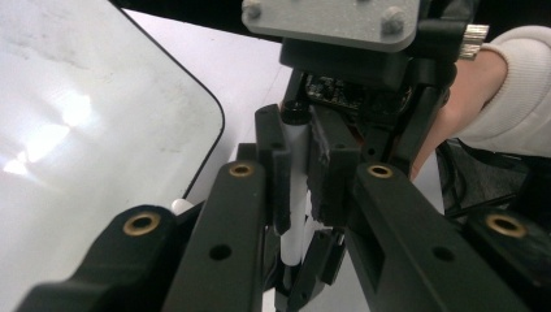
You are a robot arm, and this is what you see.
Okay, how far behind pixel x=59, y=69 does pixel x=352, y=276 sit?
Answer:
1.3 inches
Could you estimate how far pixel x=422, y=263 is from the camera?
Answer:
1.7 inches
Is pixel x=179, y=196 nearer to the point the photo was taken from than pixel x=365, y=265?
Answer:
No
